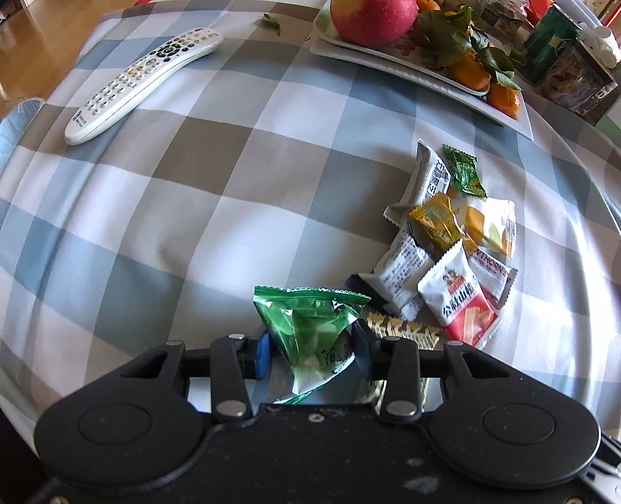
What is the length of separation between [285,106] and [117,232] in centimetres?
17.1

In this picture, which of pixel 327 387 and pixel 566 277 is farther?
pixel 566 277

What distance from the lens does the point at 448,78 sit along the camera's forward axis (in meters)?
0.227

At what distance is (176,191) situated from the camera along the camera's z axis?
7.68 inches

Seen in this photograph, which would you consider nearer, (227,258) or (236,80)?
(227,258)

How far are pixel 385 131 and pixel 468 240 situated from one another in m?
0.115

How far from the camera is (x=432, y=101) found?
0.813 feet

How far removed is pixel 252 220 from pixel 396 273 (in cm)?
10.1

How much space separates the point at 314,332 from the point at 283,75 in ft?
0.766

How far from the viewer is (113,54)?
0.234m

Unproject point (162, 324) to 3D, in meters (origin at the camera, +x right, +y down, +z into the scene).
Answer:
(-0.103, 0.047, 0.169)

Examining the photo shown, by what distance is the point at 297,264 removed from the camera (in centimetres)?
19.0

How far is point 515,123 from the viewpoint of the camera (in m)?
0.233

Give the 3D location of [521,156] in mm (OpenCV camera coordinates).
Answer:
(220, -106, 245)

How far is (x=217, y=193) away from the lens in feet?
0.649

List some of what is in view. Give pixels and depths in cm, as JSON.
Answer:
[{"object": "white remote", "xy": [143, 83], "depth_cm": 19.4}, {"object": "apple", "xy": [372, 15], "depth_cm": 17.2}, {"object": "crinkled green snack packet", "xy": [314, 330], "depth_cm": 13.2}, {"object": "white tray", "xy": [422, 65], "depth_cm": 23.0}]

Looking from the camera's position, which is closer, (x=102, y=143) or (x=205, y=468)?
(x=205, y=468)

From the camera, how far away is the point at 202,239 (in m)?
0.185
